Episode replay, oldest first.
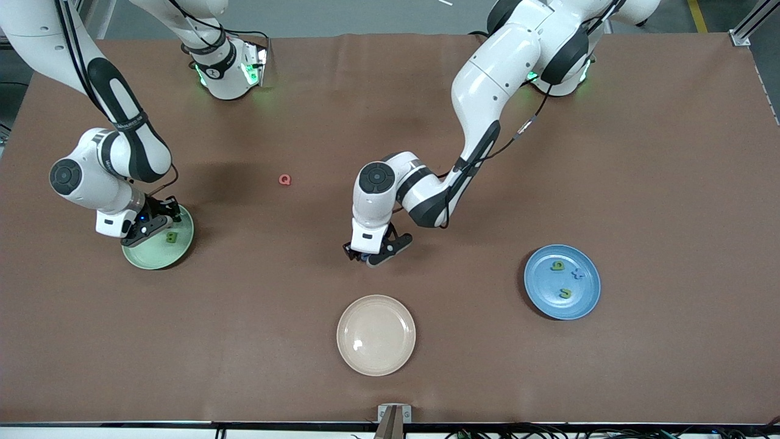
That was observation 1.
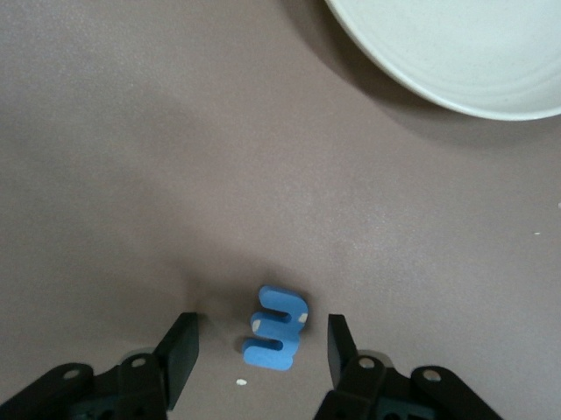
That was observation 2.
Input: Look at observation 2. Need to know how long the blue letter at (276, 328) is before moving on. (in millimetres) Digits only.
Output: 37
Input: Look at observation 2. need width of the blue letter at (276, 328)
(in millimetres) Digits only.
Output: 24
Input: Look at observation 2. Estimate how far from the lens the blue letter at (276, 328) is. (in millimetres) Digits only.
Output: 155
